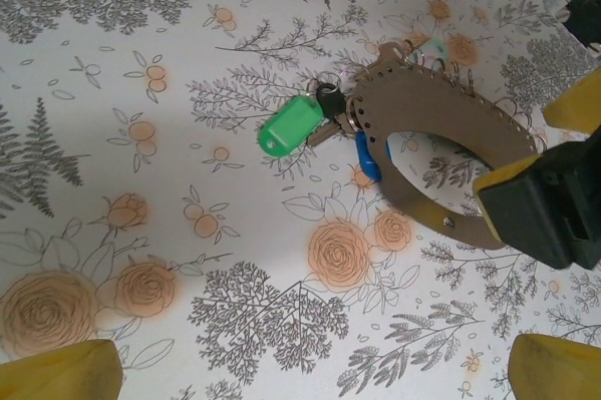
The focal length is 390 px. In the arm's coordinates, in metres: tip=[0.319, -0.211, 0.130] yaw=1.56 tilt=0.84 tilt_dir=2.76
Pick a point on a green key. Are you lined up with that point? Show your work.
Green key: pixel (286, 128)
Spot straight below the gripper: (229, 347)
Error right in the picture: about 0.027 m
Error up in the picture: about 0.124 m
Picture right, in the arm's axes = (cos(yaw), sin(yaw)) = (cos(1.56), sin(1.56)) = (0.011, 1.000)
Picture up, in the arm's axes = (-sin(yaw), cos(yaw)) = (-1.000, 0.011)
Move = error right * picture right + error up * picture up = 0.027 * (0.011, 1.000) + 0.124 * (-1.000, 0.011) = (-0.124, 0.028) m
Target = tip + move = (0.319, -0.211) + (-0.124, 0.028) = (0.195, -0.183) m
Distance to move = sqrt((-0.124)^2 + 0.028^2) = 0.127 m
Lined up (within 0.02 m)? 0.127 >= 0.02, so no
